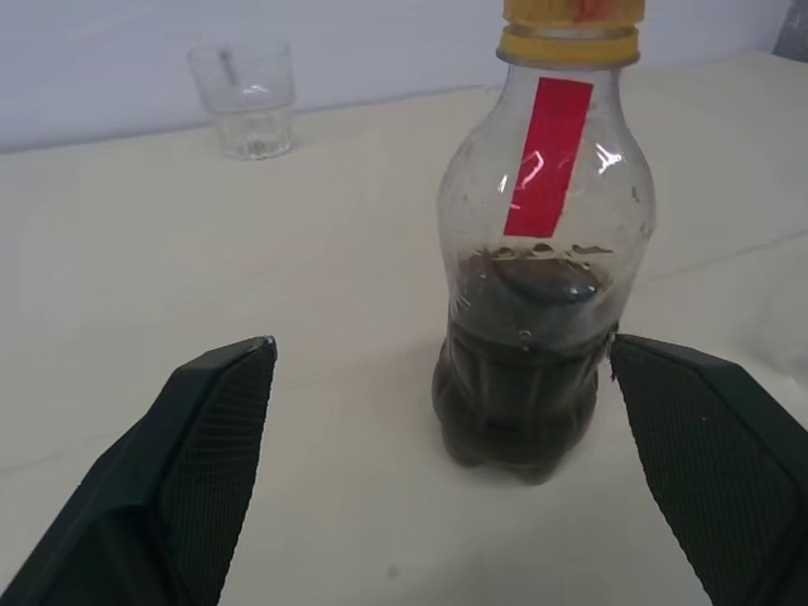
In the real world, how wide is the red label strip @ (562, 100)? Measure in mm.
I'd put it at 12 mm.
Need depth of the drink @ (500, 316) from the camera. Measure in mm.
It's 145 mm away.
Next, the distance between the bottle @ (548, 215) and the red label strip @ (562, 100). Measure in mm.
Estimated: 27 mm.
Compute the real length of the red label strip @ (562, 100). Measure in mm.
38 mm.
